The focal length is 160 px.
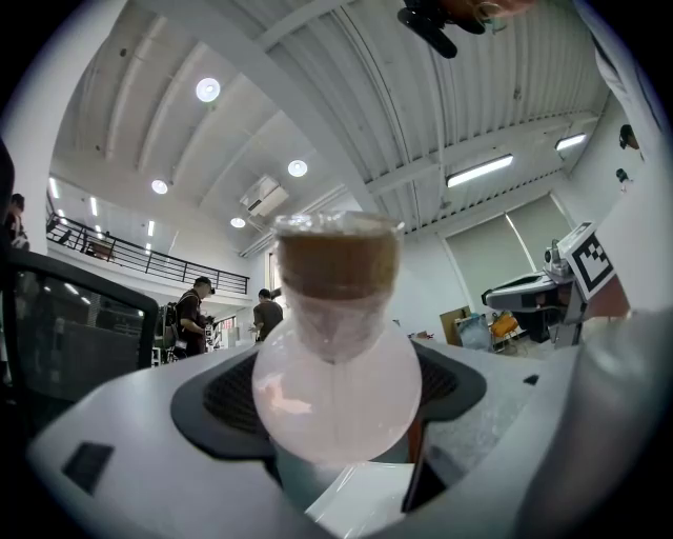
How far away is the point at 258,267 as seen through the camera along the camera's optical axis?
6224 millimetres

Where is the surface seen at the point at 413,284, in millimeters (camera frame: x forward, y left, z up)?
(3251, -1715, -407)

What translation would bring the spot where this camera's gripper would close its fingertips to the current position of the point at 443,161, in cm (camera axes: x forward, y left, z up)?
(139.6, -130.9, 133.6)

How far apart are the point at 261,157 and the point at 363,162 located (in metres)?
3.90

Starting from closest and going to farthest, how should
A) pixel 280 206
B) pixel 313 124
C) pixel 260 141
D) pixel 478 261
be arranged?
pixel 313 124
pixel 478 261
pixel 260 141
pixel 280 206

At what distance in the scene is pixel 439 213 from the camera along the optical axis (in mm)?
2975

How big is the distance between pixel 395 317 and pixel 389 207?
2.27 meters

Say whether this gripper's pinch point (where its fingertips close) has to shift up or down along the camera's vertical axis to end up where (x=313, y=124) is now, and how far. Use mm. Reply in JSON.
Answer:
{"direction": "up", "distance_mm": 1245}

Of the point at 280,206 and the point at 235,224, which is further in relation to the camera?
the point at 280,206

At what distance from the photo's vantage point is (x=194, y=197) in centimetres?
431.3

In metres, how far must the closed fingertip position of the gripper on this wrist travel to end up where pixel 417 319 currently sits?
3.54

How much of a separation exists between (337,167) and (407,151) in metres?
0.95

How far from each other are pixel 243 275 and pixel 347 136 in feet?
21.39

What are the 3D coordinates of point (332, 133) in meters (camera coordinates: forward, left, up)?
(1.300, 0.027, 1.323)

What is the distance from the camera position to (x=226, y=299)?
5027 millimetres

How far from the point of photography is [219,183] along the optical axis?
419.8cm

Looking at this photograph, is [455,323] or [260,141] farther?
[260,141]

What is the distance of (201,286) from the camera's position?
1385 millimetres

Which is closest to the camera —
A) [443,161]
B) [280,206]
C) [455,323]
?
[443,161]

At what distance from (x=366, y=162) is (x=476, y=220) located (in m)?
3.09

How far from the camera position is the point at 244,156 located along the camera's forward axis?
372.1 cm

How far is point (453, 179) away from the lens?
1656 mm

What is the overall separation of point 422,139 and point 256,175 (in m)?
4.84

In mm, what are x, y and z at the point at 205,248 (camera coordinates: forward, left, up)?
(4907, 4838, 643)

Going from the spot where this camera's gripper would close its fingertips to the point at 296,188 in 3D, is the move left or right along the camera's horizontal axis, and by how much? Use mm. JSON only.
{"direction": "left", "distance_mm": 1412}

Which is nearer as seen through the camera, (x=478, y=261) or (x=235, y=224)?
(x=478, y=261)

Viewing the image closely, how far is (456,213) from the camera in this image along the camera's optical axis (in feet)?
9.96
